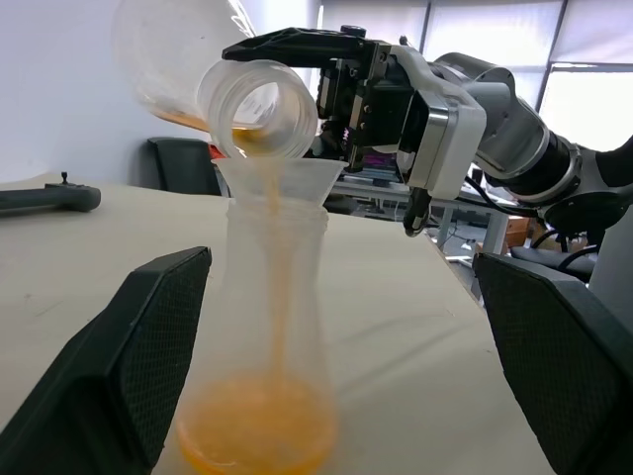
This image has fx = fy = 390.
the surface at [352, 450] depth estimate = 8 in
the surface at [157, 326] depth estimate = 3 in
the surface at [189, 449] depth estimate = 7 in
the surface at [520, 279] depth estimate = 3 in
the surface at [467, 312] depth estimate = 15 in
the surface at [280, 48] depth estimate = 7 in
